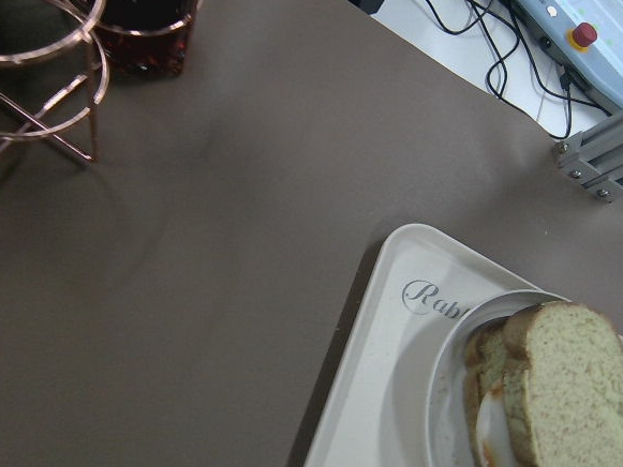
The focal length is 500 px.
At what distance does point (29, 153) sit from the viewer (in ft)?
0.971

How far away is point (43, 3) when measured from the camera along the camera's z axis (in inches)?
12.84

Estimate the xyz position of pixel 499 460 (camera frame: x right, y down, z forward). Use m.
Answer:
(0.117, 0.142, 0.309)

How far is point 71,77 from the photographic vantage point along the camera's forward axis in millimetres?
318

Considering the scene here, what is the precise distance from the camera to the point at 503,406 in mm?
311

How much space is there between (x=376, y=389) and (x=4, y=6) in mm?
342

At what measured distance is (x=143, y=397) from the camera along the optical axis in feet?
0.913

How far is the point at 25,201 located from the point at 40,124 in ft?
0.159

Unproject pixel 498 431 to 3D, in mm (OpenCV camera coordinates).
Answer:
(118, 125, 313)

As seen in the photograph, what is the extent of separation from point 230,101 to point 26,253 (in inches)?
6.45

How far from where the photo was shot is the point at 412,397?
1.095 feet

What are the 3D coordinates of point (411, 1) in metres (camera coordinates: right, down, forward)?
(0.120, -0.279, 0.602)

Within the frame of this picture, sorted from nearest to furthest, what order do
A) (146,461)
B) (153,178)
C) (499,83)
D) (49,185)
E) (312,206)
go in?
(146,461), (49,185), (153,178), (312,206), (499,83)

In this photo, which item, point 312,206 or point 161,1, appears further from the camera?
point 312,206

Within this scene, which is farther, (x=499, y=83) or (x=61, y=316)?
(x=499, y=83)

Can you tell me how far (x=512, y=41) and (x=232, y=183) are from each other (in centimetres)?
49.2

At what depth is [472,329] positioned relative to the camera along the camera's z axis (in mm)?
358

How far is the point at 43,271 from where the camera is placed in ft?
0.919

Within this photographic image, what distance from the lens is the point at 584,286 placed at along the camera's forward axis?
418 millimetres

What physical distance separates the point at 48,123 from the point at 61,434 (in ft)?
0.591

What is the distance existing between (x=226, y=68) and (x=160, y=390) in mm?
224

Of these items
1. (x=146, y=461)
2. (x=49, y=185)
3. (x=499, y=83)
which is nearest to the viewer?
(x=146, y=461)
